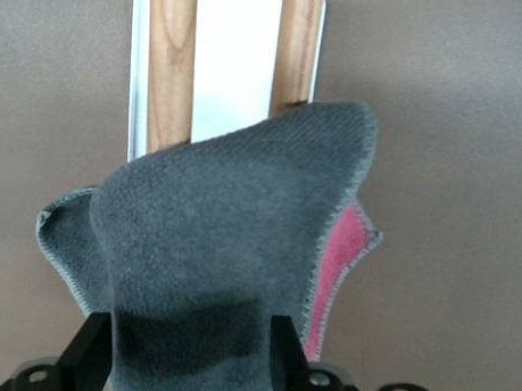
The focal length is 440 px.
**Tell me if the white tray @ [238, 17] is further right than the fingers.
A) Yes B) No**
A)

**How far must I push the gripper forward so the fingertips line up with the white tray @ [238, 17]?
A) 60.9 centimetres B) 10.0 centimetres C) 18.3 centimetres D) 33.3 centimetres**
B)

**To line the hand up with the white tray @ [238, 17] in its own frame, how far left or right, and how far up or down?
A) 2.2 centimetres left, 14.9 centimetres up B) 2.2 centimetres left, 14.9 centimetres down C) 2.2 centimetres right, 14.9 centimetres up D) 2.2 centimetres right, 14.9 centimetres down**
C)

